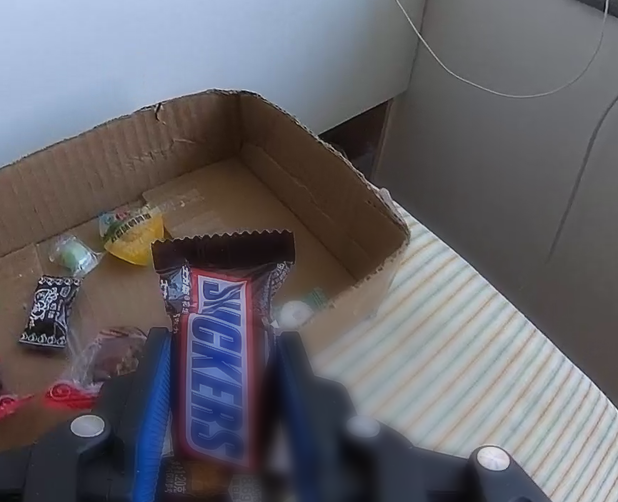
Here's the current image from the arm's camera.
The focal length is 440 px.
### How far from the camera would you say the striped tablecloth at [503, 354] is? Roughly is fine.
24 cm from the camera.

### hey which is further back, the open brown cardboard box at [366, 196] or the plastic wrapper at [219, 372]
The open brown cardboard box is more distant.

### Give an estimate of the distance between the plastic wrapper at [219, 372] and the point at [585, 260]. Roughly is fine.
I get 59 cm.

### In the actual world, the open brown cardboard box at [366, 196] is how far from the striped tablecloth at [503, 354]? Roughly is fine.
Around 13 cm, point to point.

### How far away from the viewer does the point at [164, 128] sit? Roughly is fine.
Maybe 27 cm.

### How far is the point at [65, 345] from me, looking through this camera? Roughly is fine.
The camera is 20 cm from the point at [65, 345].

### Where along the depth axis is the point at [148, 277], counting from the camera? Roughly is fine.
The camera is 24 cm from the point at [148, 277].

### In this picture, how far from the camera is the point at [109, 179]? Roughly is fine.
Its depth is about 26 cm.

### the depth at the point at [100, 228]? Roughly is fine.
It's 25 cm away.

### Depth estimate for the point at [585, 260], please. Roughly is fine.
I'd estimate 53 cm.

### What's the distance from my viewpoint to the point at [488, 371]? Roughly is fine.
Somewhere near 23 cm.

